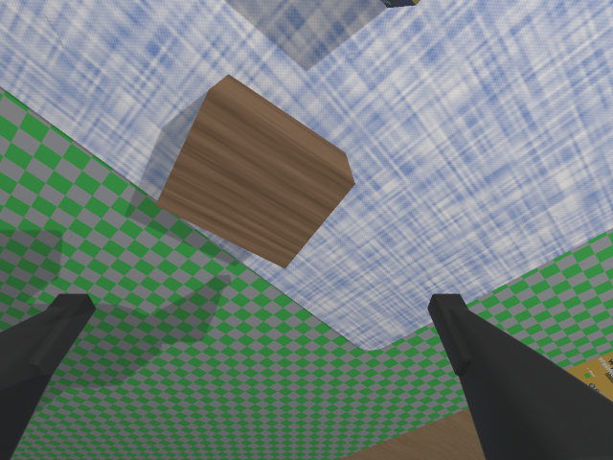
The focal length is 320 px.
From where the camera is, is the point at (399,205) the more distant one compared to the block near (255,174)? yes
Of the two, the point at (487,89) and the point at (605,256), which one is farther back? point at (605,256)
dist the point at (399,205) to the block near (255,174) (m)? Roughly is fine. 0.10
Checking: how far is the point at (487,89) from the point at (581,347) (m)? Roughly is fine. 0.27
Distance from camera: which is greater, the point at (366,296) or the point at (581,347)? point at (581,347)
